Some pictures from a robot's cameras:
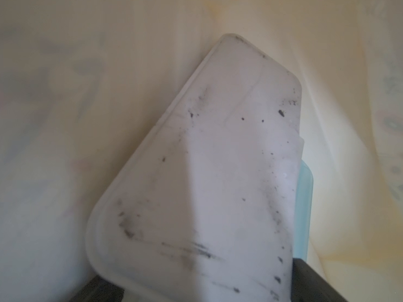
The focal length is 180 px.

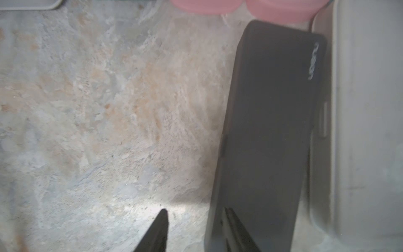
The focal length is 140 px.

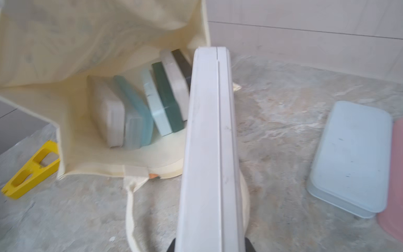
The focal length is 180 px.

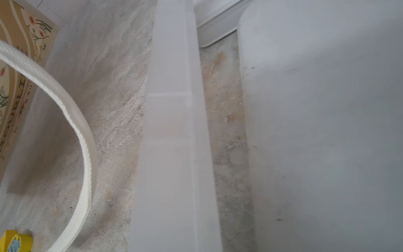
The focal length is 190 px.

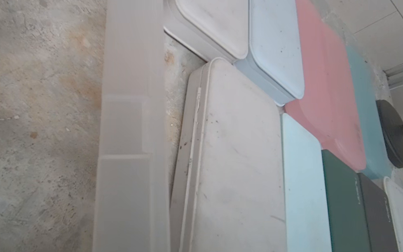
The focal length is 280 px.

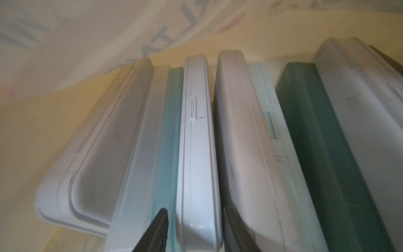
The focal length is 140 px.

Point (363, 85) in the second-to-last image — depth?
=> About 0.517 m
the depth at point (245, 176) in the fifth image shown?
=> About 0.204 m
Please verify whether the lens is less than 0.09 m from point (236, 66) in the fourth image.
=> No
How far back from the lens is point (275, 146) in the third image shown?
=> About 0.322 m
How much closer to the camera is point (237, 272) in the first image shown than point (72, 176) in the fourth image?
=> 0.174 m
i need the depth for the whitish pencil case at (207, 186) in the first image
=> About 0.082 m
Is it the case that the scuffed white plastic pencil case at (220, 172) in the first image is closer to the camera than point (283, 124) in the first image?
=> Yes
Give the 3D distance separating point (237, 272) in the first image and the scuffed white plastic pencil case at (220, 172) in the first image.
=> About 0.039 m
